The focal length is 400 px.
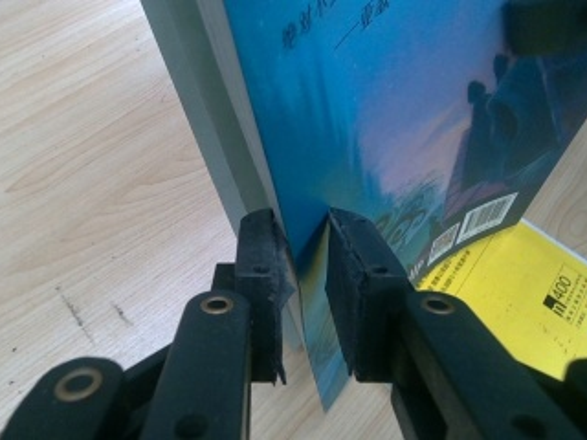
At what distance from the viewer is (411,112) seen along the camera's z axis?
11.8 centimetres

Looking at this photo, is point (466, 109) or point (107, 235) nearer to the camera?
point (466, 109)

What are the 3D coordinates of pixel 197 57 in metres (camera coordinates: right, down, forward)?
(-0.020, -0.033, 0.080)

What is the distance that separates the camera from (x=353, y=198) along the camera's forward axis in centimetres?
11.8

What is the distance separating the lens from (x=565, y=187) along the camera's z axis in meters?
0.32

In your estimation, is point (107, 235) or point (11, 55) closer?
point (107, 235)

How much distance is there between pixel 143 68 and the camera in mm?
313

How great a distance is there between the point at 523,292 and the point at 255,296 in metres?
0.24

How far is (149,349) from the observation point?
221 mm

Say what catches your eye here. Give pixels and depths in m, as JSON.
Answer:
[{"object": "cover", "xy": [386, 118], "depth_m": 0.106}]

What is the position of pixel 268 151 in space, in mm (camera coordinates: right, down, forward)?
(-5, -14, 82)

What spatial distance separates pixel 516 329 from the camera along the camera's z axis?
251mm

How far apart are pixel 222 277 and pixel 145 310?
0.548 feet

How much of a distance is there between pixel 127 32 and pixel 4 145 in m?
0.14

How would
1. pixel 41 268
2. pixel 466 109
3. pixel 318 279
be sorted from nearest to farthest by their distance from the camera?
pixel 318 279
pixel 466 109
pixel 41 268

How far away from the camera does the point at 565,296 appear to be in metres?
0.27

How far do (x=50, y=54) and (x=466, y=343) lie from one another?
365mm

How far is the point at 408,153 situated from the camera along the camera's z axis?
5.28 inches
